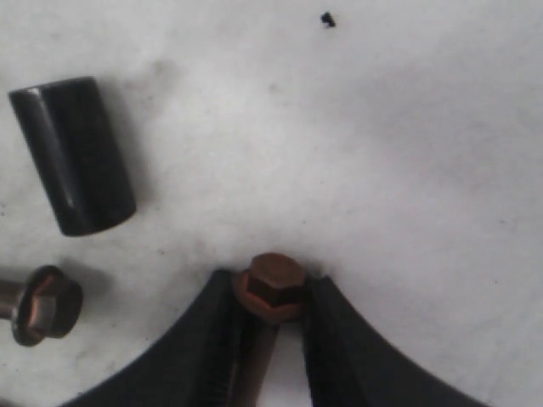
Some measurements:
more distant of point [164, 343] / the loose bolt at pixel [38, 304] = loose bolt at pixel [38, 304]
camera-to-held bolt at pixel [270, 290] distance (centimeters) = 10
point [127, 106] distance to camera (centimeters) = 10
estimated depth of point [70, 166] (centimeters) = 9
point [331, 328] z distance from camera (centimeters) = 9
